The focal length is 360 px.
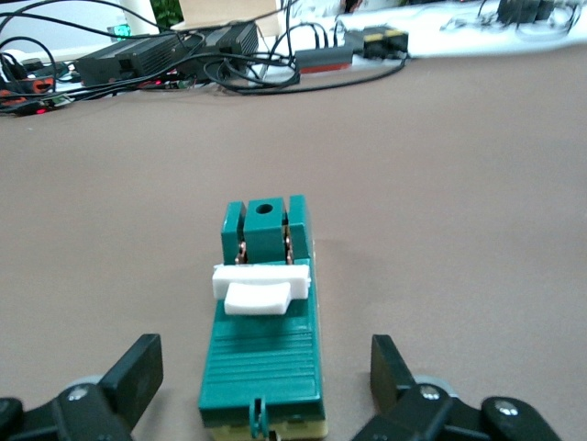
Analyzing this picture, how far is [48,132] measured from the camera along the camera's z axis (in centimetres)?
47.8

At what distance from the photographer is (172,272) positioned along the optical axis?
221 mm

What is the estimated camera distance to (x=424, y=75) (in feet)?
1.591

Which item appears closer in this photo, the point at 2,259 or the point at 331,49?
the point at 2,259

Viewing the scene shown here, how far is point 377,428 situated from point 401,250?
140mm

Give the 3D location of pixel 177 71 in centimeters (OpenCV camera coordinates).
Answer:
(-19.6, -25.3, 58.4)

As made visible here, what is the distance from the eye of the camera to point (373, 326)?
0.567 ft

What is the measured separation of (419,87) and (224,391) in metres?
0.434

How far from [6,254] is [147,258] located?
11.7cm

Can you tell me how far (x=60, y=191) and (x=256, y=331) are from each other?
0.289 metres

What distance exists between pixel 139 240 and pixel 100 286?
1.78 inches

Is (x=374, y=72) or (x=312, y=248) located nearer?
(x=312, y=248)

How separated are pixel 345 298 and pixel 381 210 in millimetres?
83

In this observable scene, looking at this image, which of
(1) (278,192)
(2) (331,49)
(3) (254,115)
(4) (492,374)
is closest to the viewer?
(4) (492,374)

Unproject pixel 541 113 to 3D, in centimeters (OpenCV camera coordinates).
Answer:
(23.9, -10.8, 34.3)

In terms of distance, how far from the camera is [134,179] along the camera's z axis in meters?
0.334

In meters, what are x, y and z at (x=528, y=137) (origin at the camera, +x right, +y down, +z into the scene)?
(0.203, -0.076, 0.308)

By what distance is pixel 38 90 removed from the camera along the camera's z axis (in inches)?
25.38

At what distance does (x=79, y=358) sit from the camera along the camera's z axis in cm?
17.7

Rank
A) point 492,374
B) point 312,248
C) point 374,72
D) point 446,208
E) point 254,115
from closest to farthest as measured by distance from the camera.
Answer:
1. point 492,374
2. point 312,248
3. point 446,208
4. point 254,115
5. point 374,72

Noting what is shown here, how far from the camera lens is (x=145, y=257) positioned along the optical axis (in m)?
0.237

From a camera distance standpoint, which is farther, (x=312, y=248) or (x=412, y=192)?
(x=412, y=192)

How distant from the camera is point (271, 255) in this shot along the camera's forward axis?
0.560 ft
